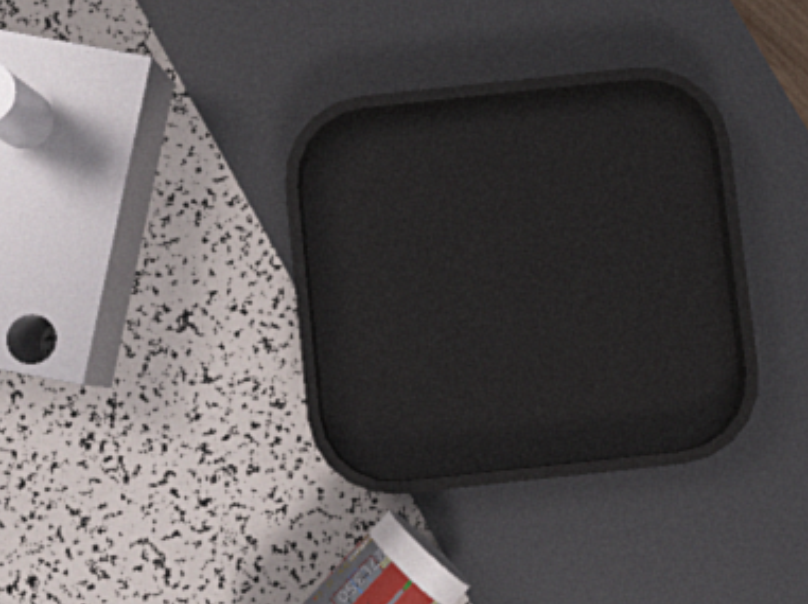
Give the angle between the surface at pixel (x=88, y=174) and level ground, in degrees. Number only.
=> 0
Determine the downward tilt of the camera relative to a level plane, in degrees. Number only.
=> 84
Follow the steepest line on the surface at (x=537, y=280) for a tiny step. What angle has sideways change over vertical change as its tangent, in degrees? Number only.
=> 90
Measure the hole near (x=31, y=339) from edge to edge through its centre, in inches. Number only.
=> 1.0
